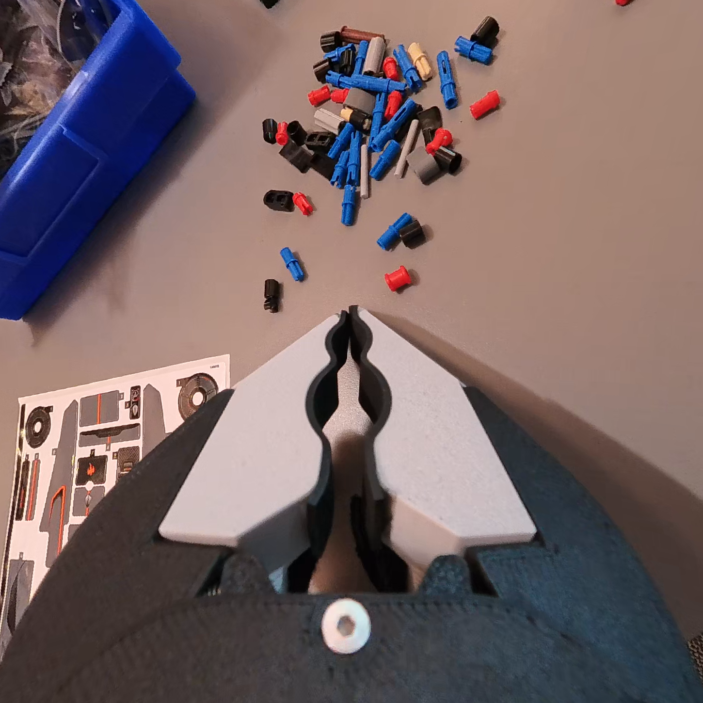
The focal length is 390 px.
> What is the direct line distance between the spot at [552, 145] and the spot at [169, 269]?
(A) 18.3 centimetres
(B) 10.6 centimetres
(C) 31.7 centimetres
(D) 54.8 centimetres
(A) 18.3 centimetres
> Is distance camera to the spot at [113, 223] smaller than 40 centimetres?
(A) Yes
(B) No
(A) Yes
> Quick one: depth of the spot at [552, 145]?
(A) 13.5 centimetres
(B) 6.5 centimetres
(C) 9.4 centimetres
(A) 13.5 centimetres
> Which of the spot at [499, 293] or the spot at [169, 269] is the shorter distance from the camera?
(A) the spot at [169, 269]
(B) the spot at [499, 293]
(B) the spot at [499, 293]
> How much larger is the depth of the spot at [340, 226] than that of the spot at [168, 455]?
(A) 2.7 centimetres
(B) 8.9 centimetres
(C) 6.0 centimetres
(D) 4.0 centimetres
(B) 8.9 centimetres
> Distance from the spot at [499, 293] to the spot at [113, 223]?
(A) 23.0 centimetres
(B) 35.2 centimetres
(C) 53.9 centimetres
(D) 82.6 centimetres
(A) 23.0 centimetres
